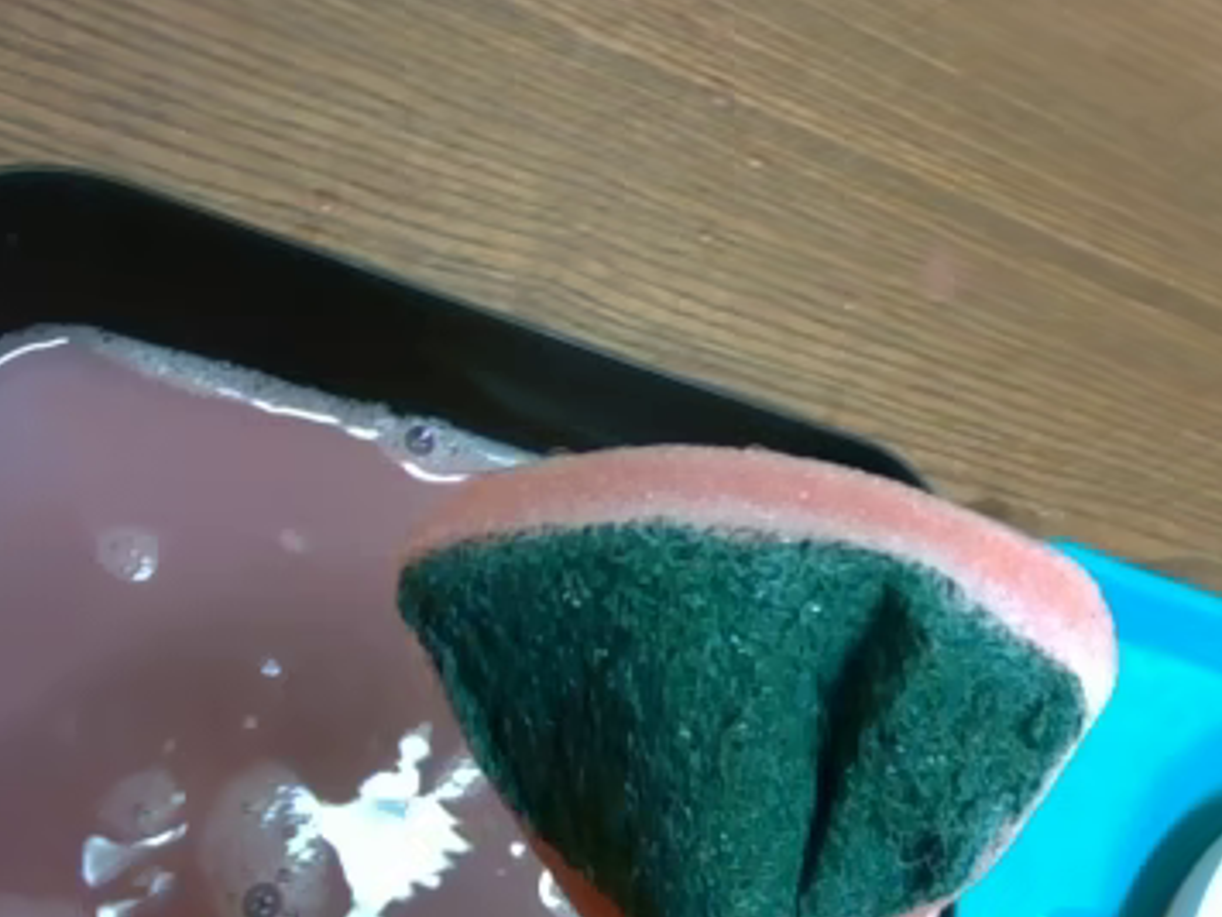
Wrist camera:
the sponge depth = 7.7 cm
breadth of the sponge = 4.0 cm
